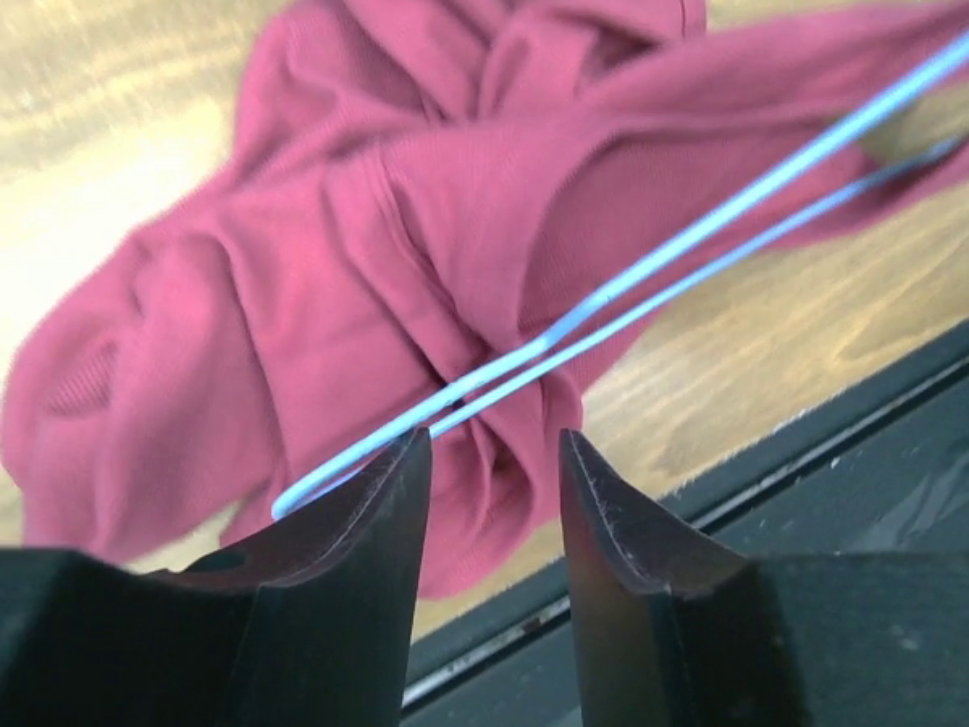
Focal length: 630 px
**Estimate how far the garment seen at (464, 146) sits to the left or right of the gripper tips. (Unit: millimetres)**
left 11

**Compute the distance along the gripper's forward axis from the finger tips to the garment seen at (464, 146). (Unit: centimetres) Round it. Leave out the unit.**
9

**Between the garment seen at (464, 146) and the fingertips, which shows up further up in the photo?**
the garment seen at (464, 146)

